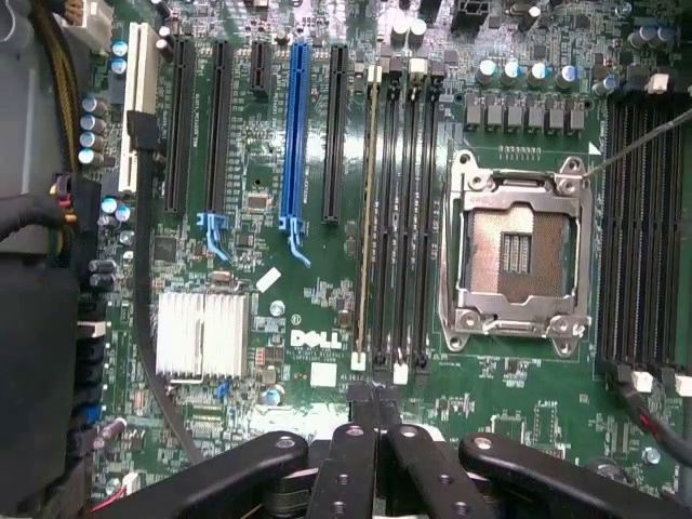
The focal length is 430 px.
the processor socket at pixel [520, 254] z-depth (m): 0.216
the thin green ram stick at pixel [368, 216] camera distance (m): 0.215
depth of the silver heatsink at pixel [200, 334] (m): 0.213
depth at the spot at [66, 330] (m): 0.193
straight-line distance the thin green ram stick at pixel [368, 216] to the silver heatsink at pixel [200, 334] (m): 0.103
